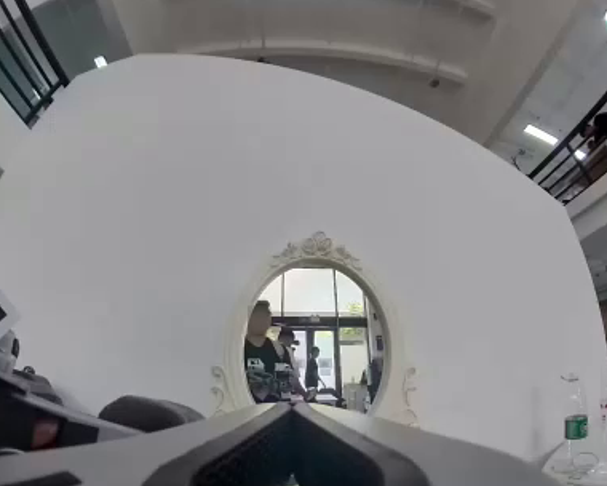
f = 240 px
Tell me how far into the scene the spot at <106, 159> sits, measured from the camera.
approx. 92.4 cm
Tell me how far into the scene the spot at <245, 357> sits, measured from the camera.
approx. 64.7 cm
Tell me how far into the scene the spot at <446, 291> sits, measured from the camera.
approx. 76.6 cm
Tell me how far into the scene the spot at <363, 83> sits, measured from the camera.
approx. 397.3 cm
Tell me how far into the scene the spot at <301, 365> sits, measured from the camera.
approx. 66.5 cm
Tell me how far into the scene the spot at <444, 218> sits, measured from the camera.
approx. 92.7 cm
